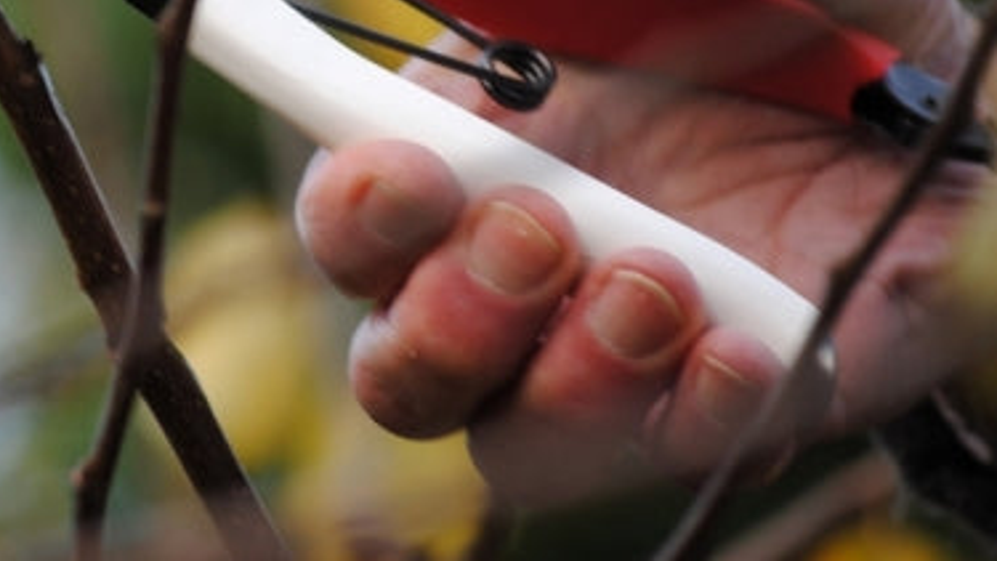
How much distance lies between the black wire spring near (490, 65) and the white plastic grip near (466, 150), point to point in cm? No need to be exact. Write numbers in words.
four centimetres
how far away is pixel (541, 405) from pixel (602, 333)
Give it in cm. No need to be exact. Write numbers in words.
two centimetres
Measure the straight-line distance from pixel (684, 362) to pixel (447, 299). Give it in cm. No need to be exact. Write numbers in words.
four centimetres
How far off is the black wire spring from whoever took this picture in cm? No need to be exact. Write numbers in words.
fifty-two centimetres
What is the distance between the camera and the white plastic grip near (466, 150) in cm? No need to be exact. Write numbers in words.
forty-nine centimetres
